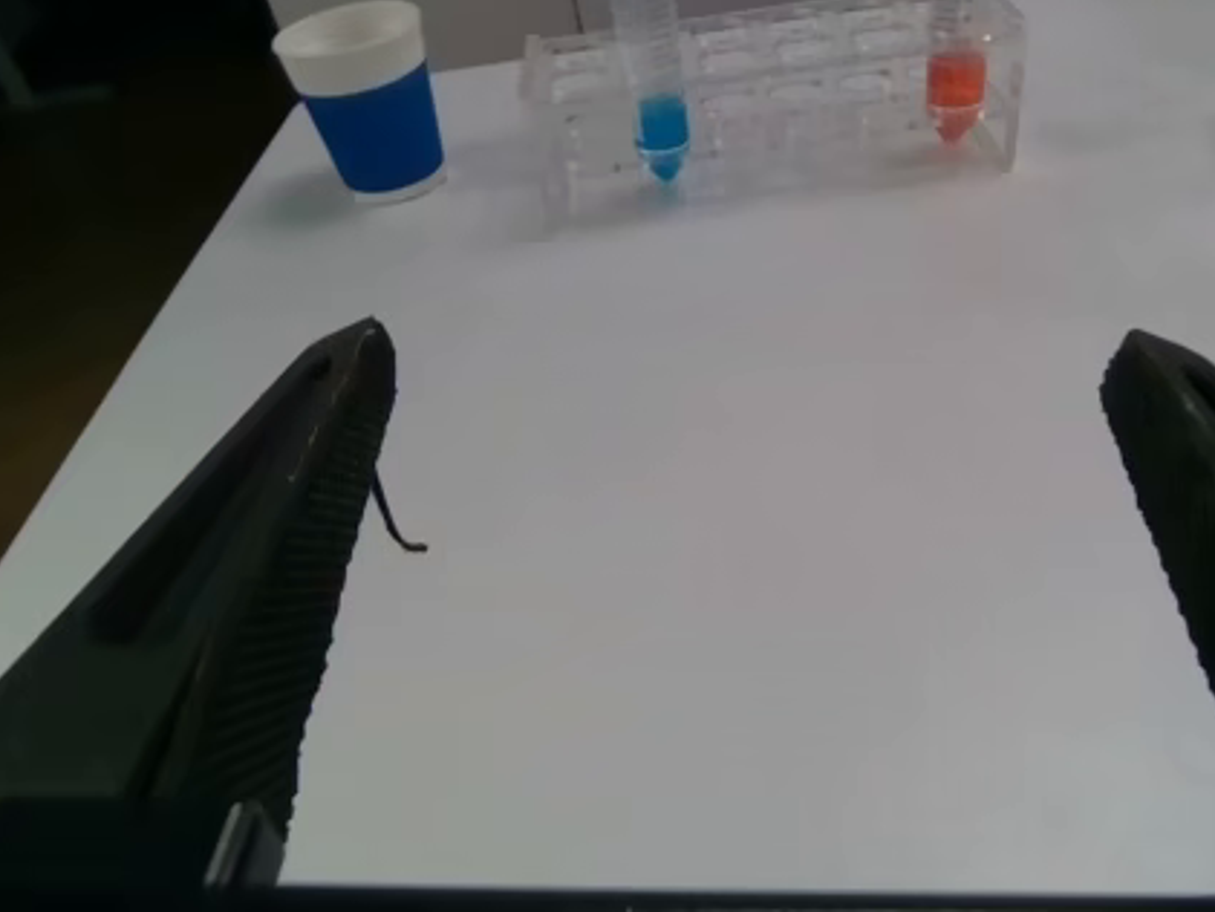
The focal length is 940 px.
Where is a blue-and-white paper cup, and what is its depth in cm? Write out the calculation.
Location: (353, 56)
Edge pixels: (343, 8), (376, 201)
Span in the image = sqrt((376 - 343)**2 + (201 - 8)**2) = 196 px
Real span ~ 10.5 cm
Distance from the camera = focal length * real span / span in the image = 940 * 10.5 / 196 = 50.4 cm
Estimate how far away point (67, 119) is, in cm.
285.6
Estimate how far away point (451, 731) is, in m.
0.275
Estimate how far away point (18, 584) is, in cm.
34.1
